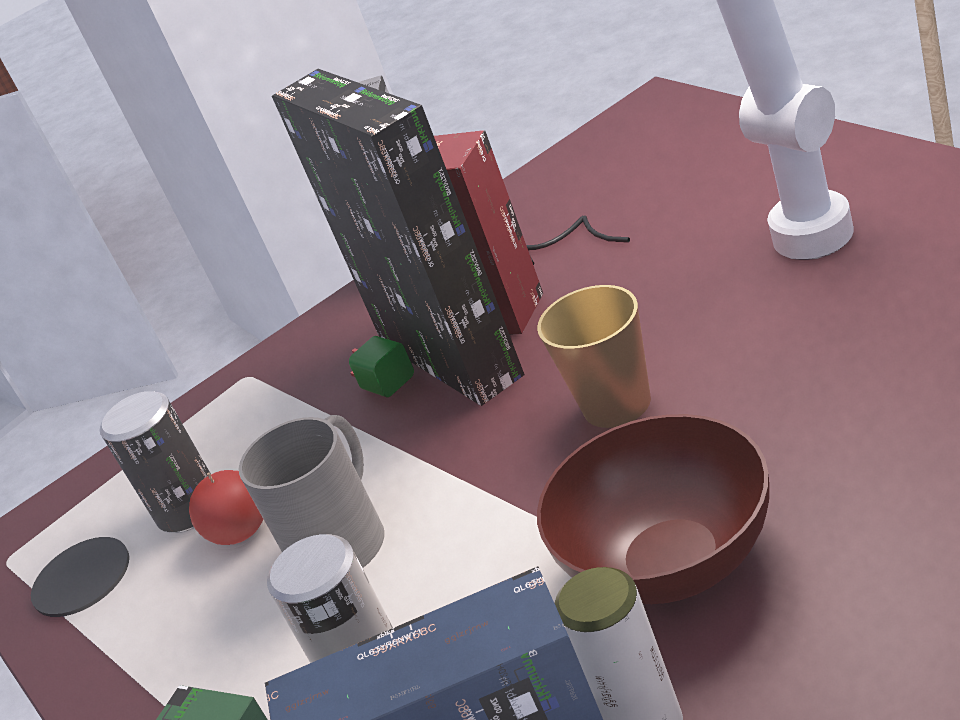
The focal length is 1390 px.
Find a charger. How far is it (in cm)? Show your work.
Pixel: (381, 366)
Edges: (358, 382), (404, 348)
Size in pixels = √((404 − 358)² + (382 − 348)²) = 57 px
True size ≈ 5.7 cm
Distance from the camera = focal length × true size / size in pixels = 1390 × 5.7 / 57 = 139.0 cm
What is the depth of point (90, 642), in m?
1.199
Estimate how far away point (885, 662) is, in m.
0.922
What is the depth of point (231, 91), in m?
2.266
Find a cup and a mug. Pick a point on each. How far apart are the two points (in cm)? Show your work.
Cup: pixel (603, 364), depth ≈ 115.4 cm
Mug: pixel (316, 492), depth ≈ 110.9 cm
Difference in the image plane ≈ 25.4 cm
Depth difference = 115.4 − 110.9 = 4.5 cm
Straight-line distance = √(difference in the image plane² + depth difference²) = √(25.4² + 4.5²) = 25.8 cm
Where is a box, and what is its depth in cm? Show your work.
Pixel: (401, 229)
Edges: (334, 74), (482, 404)
Size in pixels = √((482 − 334)² + (404 − 74)²) = 362 px
True size ≈ 32.8 cm
Distance from the camera = focal length × true size / size in pixels = 1390 × 32.8 / 362 = 125.9 cm
